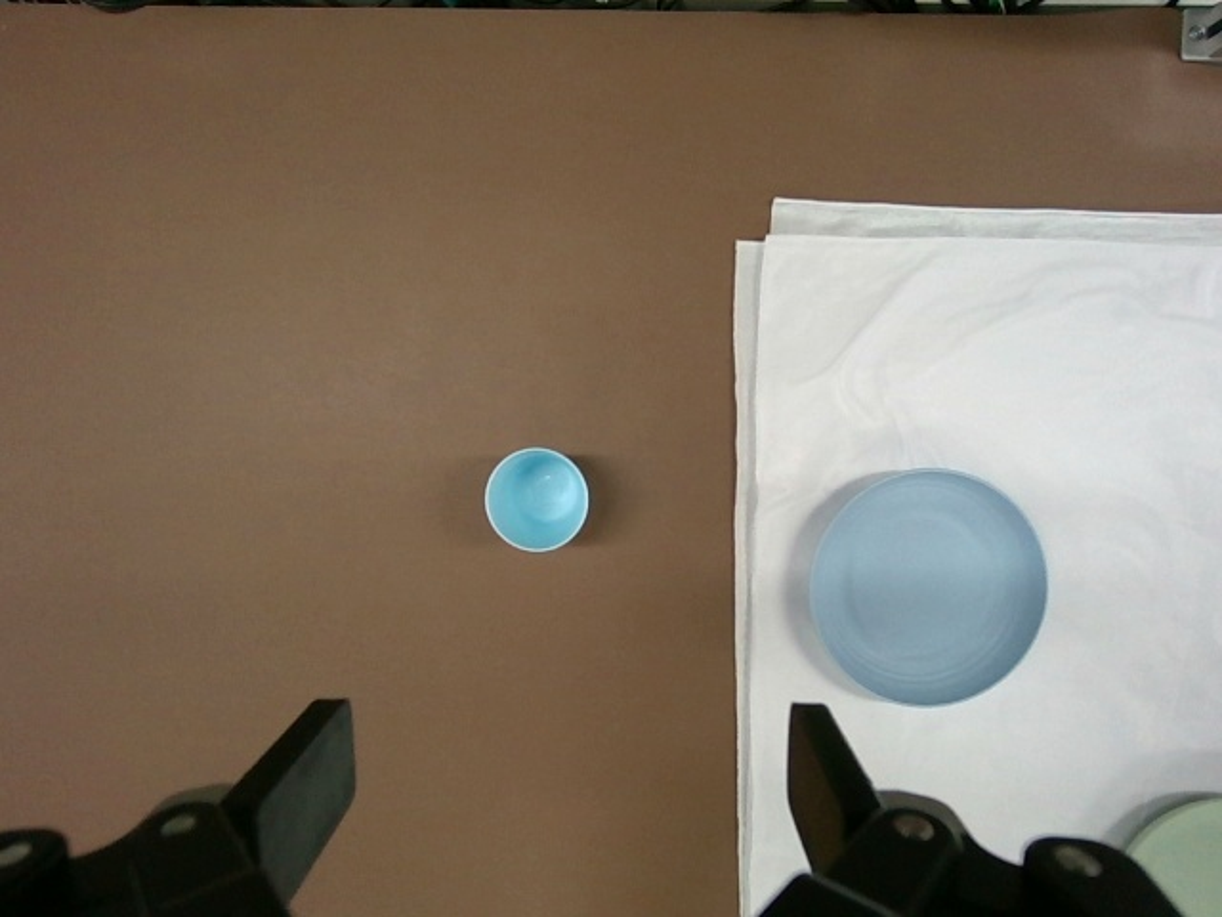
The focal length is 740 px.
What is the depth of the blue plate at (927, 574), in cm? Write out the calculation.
Real size ≈ 19.3 cm
Edges: (927, 470), (927, 703)
Apparent size = 703 - 470 = 233 px
Depth = focal length * real size / apparent size = 740 * 19.3 / 233 = 61.3 cm
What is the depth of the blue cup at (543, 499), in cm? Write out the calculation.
Real size ≈ 8.3 cm
Edges: (485, 499), (587, 499)
Apparent size = 587 - 485 = 102 px
Depth = focal length * real size / apparent size = 740 * 8.3 / 102 = 60.2 cm
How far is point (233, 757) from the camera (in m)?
0.632
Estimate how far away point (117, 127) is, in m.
0.612
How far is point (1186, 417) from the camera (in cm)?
61.6
